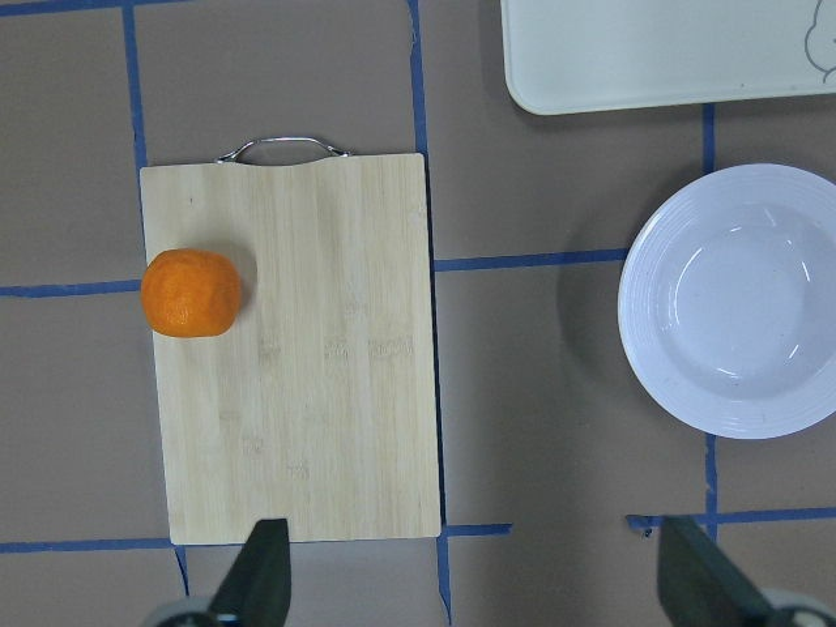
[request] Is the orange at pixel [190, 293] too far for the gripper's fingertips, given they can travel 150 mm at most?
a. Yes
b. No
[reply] a. Yes
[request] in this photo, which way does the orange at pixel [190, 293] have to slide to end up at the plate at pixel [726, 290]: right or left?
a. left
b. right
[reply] b. right
